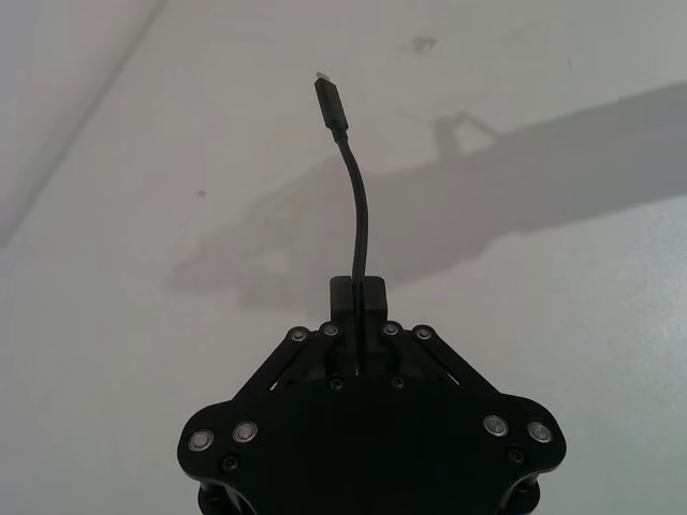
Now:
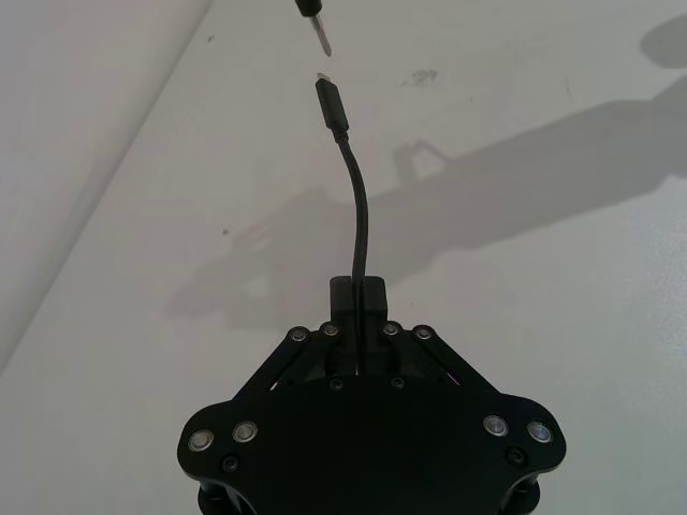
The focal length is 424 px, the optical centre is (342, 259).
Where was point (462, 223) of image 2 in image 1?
[456, 200]
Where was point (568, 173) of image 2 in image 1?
[567, 155]
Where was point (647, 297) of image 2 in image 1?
[640, 284]
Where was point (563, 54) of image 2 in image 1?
[569, 35]
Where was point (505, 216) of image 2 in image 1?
[501, 195]
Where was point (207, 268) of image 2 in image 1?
[186, 233]
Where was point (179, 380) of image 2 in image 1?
[151, 347]
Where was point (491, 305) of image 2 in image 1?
[482, 284]
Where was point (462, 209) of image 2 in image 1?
[457, 186]
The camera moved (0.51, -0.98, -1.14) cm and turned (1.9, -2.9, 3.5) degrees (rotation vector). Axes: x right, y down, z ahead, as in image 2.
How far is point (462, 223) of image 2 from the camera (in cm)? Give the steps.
Same point in image 1: (456, 200)
Lens distortion: small
Corrected for the turn = (456, 200) rotated by (-1.9, 2.9, -3.5) degrees = (475, 206)
Parallax in y = 206 - 223 = -17 px
Pixels from centre = 206 - 259 = -53 px
Depth = (focal length * move down - pixels from centre * move ahead) / parallax = (424 * (-0.98) - (-53) * (-1.14)) / (-17) = (-415.52 - 60.42) / (-17) = -475.94 / (-17) = 28.0 cm
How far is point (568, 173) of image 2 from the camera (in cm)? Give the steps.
Same point in image 1: (567, 155)
Lens distortion: small
Corrected for the turn = (567, 155) rotated by (-1.9, 2.9, -3.5) degrees = (587, 153)
Parallax in y = 153 - 173 = -20 px
Pixels from centre = 153 - 259 = -106 px
Depth = (focal length * move down - pixels from centre * move ahead) / parallax = (424 * (-0.98) - (-106) * (-1.14)) / (-20) = (-415.52 - 120.84) / (-20) = -536.36 / (-20) = 26.8 cm
